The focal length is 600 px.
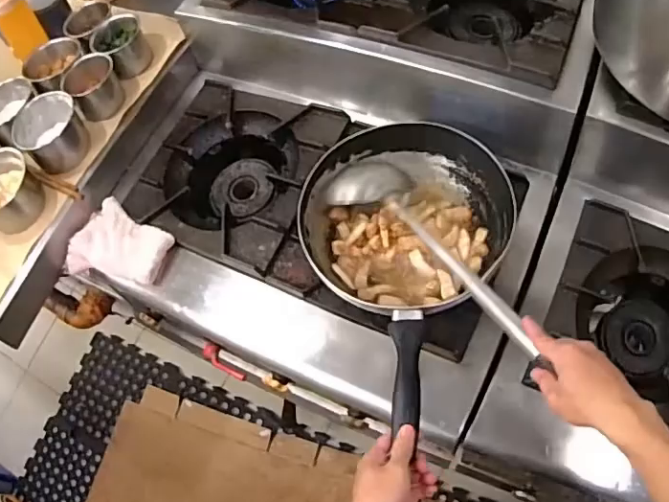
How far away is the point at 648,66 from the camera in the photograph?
0.69m

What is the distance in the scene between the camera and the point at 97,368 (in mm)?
1597

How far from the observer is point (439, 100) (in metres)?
0.92

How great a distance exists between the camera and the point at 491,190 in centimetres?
80.6

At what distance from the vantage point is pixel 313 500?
1334mm

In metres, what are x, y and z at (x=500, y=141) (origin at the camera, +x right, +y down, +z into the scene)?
(0.268, -0.173, 0.918)

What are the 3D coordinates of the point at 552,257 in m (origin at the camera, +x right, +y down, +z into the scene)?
(0.312, 0.011, 0.813)

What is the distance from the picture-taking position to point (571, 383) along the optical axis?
1.624 ft

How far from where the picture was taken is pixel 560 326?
763 millimetres

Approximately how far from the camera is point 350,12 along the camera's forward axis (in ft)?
2.85

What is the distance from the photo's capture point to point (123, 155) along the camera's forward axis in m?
0.99

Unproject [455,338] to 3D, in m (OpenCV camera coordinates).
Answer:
(0.162, 0.118, 0.785)
